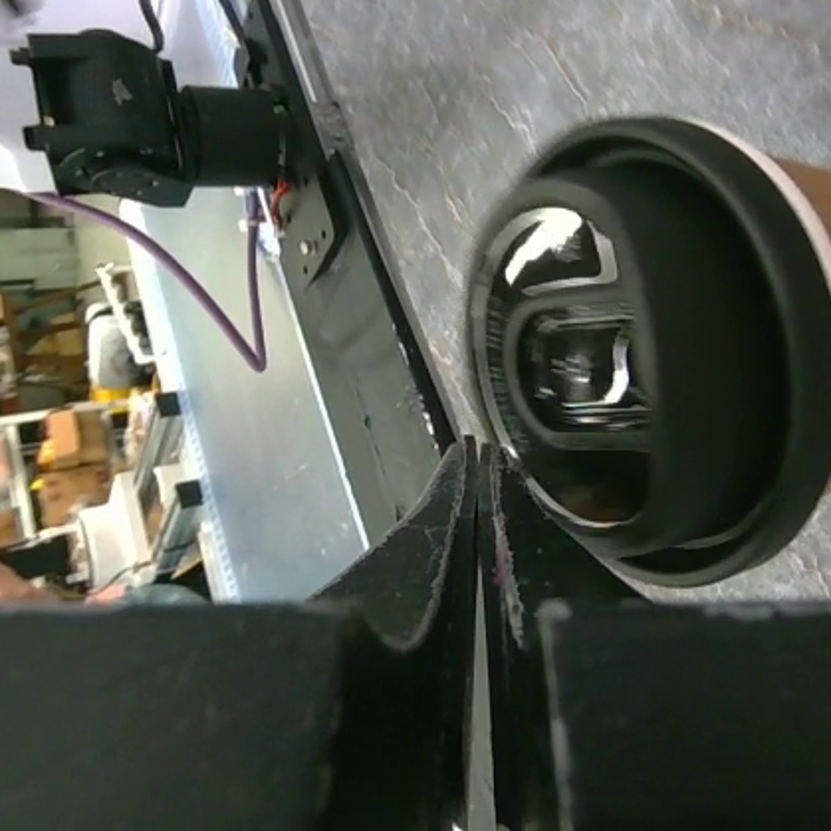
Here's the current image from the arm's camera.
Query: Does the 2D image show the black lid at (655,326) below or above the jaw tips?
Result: above
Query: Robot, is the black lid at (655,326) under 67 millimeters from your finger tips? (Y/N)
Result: Y
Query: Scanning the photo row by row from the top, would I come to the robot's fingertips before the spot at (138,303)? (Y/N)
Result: N
